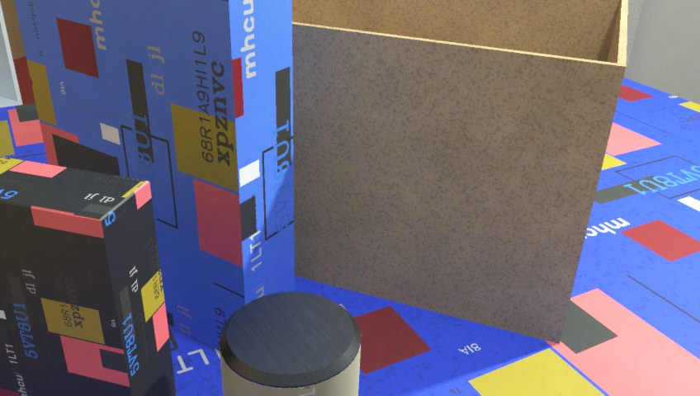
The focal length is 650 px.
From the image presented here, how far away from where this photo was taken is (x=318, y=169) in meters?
0.51

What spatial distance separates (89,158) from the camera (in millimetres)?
479

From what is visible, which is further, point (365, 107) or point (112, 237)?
point (365, 107)

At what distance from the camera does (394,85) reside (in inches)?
18.08

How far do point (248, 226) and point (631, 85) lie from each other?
0.87 metres

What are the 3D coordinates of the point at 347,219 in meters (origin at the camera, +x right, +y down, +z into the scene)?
(-0.002, 0.018, 0.524)

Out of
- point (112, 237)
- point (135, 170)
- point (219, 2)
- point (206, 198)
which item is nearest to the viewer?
point (112, 237)

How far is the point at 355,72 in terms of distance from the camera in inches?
18.33

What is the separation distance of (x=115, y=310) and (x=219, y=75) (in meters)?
0.14

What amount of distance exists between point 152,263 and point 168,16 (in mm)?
146

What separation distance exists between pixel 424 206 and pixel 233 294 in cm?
15.6

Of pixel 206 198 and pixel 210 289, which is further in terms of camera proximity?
pixel 210 289

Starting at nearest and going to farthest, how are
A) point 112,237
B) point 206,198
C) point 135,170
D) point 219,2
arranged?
point 112,237
point 219,2
point 206,198
point 135,170

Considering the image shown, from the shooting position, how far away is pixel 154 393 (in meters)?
0.35

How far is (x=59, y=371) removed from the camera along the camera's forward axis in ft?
1.10

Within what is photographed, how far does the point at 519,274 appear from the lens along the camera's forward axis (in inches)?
19.26

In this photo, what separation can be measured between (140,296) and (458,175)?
9.61 inches

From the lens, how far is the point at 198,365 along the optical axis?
470 millimetres

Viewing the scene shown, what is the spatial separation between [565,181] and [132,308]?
0.954ft

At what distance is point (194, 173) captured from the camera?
41.9 centimetres

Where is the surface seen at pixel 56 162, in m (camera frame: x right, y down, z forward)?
(-0.228, -0.028, 0.506)

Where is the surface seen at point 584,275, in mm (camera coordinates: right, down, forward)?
(211, 70, 586)

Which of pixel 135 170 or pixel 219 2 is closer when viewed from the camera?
pixel 219 2
